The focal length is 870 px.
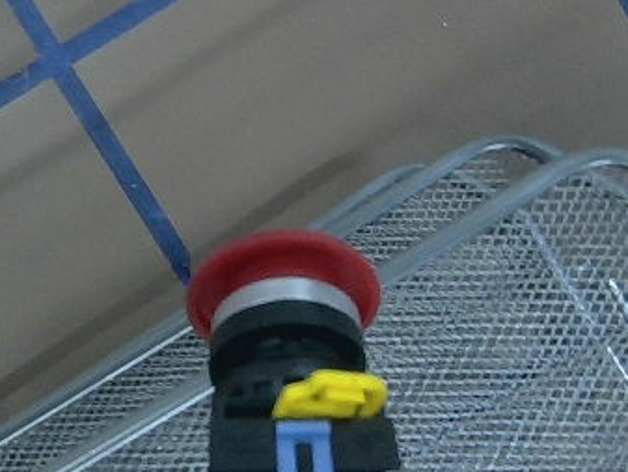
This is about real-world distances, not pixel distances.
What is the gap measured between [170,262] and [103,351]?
5.0 centimetres

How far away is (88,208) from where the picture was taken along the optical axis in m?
0.372

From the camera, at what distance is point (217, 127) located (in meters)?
0.379

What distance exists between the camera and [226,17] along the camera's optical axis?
0.376 meters

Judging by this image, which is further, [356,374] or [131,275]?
[131,275]

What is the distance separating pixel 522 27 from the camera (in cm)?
40.0

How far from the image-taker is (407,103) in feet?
1.291

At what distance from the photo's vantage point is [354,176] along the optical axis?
0.392m

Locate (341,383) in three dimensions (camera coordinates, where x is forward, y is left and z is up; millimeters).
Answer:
(139, -4, -23)

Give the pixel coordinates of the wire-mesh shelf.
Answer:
(561,349)

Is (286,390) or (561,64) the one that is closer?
(286,390)

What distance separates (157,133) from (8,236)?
0.259 ft

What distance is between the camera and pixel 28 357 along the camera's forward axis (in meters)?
0.373

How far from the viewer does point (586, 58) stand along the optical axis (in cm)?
40.6

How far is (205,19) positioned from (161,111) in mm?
44

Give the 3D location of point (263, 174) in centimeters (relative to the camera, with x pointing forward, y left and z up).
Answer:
(38.5, 2.2, 2.7)

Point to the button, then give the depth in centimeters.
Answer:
[287,321], 15.0 centimeters

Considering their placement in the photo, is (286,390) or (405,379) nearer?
(286,390)
